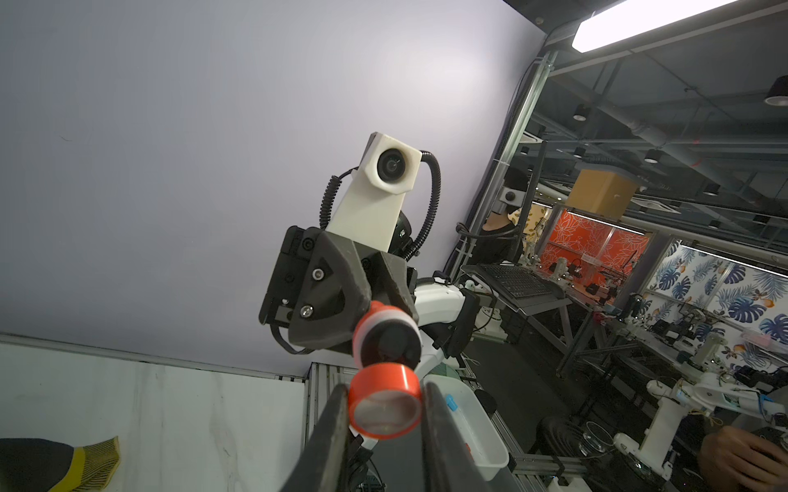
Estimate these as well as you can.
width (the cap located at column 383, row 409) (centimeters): 2
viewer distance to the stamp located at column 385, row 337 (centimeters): 10
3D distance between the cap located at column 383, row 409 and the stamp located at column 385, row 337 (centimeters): 2
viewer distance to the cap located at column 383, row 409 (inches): 3
